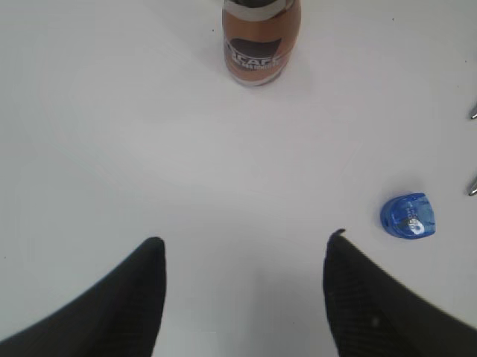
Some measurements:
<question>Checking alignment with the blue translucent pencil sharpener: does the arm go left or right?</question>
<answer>My answer: right.</answer>
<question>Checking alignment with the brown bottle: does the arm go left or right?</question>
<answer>My answer: right.</answer>
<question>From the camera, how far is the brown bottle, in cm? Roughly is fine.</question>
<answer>The camera is 24 centimeters from the brown bottle.</answer>
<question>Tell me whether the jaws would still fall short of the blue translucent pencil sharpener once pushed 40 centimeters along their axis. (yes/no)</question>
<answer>No</answer>
